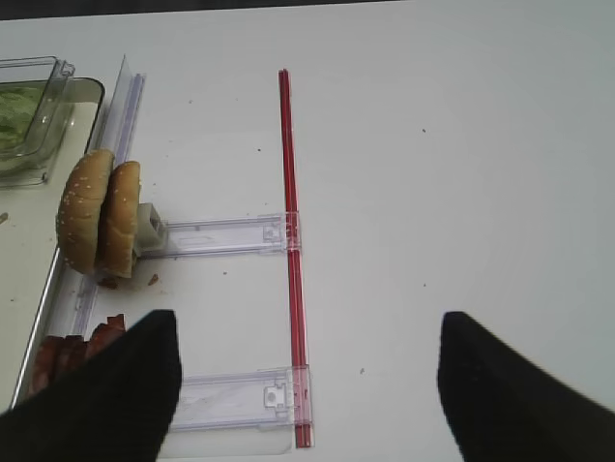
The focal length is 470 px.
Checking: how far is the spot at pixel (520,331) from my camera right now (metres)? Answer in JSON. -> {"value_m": 0.334}
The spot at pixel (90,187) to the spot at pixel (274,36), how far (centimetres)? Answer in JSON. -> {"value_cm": 29.1}
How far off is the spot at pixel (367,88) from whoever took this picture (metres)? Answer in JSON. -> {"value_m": 0.462}
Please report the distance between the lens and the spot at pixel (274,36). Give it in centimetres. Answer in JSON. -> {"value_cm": 51.2}
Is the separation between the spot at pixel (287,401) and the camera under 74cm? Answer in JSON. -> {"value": true}
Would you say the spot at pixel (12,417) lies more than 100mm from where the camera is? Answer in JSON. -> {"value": false}
